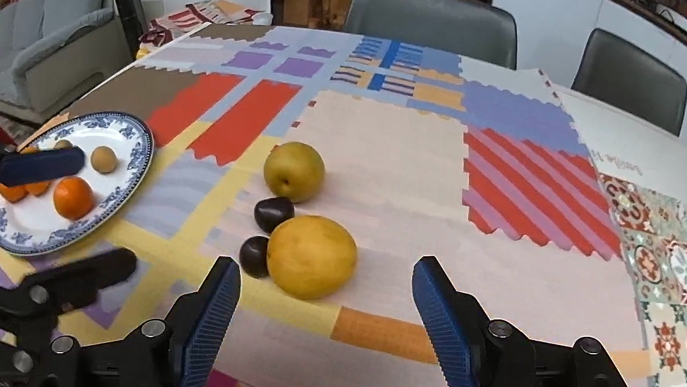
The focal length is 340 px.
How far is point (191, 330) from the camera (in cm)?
7.4
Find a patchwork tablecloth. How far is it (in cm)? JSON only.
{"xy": [376, 134], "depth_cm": 35.2}
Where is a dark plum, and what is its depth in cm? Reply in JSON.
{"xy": [255, 257], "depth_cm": 20.7}
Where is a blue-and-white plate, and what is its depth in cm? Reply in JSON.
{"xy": [134, 129], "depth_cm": 32.3}
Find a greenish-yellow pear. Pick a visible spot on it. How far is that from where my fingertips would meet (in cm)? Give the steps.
Where the fingertips would meet: at (329, 264), depth ≈ 12.9 cm
Greenish-yellow pear: at (294, 171), depth ≈ 24.5 cm
Ahead = object depth - fingertip depth = 24.5 - 12.9 = 11.6 cm
Right of the fingertips ≈ -2.4 cm
Down from the fingertips ≈ -3.7 cm
Straight-line distance = sqrt(ahead^2 + right^2 + down^2) = sqrt(11.6^2 + (-2.4)^2 + (-3.7)^2) = 12.4 cm
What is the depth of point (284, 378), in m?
0.165
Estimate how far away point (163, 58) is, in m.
0.515
